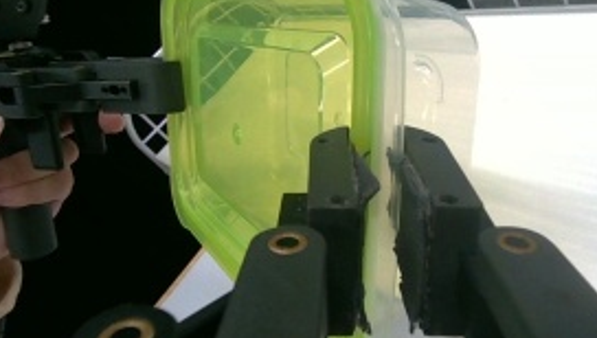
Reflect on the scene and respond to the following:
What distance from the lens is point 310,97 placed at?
19.2cm

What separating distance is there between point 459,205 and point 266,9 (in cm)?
14.4

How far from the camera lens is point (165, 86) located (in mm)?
215

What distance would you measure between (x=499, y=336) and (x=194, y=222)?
0.20 metres

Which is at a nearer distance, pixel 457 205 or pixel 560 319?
pixel 560 319

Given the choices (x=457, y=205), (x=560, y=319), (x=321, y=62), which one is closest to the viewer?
(x=560, y=319)

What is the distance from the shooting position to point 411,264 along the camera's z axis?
3.15 inches

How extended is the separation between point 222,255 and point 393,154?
149 millimetres

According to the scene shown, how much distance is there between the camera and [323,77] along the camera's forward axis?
0.19 metres

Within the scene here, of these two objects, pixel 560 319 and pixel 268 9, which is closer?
pixel 560 319

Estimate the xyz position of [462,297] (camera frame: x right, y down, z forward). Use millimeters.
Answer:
(25, 20, 72)

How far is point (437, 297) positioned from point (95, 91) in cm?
18.7

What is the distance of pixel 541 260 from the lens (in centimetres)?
6.1

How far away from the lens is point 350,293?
7.8 cm

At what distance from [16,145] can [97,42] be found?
985 mm

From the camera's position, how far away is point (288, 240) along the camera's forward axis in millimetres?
71

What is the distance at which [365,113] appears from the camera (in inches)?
3.90

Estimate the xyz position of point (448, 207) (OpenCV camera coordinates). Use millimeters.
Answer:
(23, 6, 71)

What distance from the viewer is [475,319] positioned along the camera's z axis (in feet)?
0.23

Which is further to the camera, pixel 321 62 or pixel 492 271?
pixel 321 62

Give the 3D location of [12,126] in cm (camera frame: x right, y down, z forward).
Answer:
(-13.4, -2.1, 23.2)

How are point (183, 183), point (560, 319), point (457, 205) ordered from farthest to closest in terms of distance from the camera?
point (183, 183), point (457, 205), point (560, 319)

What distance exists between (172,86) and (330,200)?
0.16 metres
